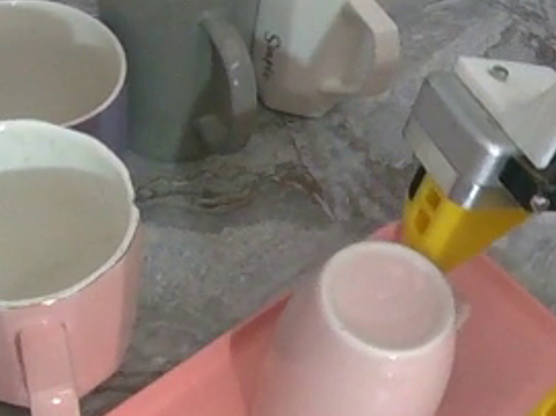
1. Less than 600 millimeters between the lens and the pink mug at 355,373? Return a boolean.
true
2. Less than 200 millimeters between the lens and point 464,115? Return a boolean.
false
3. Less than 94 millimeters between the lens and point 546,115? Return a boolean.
false
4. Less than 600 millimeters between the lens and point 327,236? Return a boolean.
true
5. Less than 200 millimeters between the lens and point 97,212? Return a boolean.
false
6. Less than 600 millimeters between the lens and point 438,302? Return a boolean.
true
